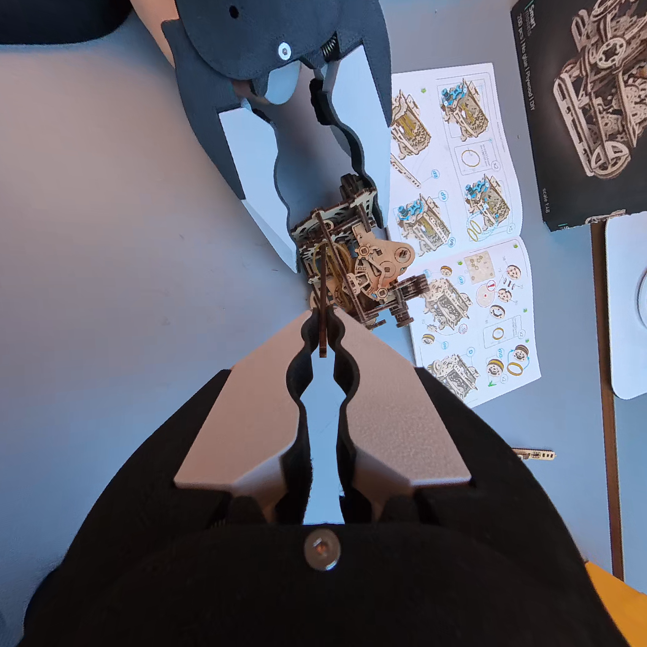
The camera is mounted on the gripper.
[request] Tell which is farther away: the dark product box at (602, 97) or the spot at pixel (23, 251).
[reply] The dark product box at (602, 97) is further.
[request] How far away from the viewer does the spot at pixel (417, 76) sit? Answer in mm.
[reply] I'd estimate 264mm.
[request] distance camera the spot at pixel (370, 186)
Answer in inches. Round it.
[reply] 8in or so.
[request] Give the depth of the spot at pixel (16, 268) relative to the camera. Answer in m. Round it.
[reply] Depth: 0.20m.
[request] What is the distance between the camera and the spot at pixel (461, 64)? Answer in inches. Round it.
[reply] 11in.
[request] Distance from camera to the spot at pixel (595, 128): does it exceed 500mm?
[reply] No
